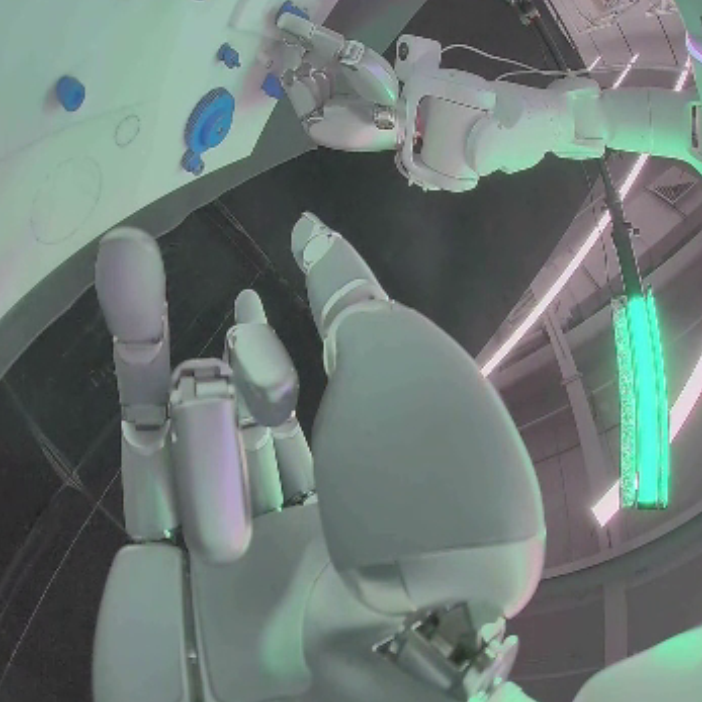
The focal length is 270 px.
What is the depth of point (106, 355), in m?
0.573
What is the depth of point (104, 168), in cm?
15.2
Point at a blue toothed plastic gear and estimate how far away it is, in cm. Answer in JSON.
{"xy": [209, 120], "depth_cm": 21.8}
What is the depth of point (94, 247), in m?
0.198
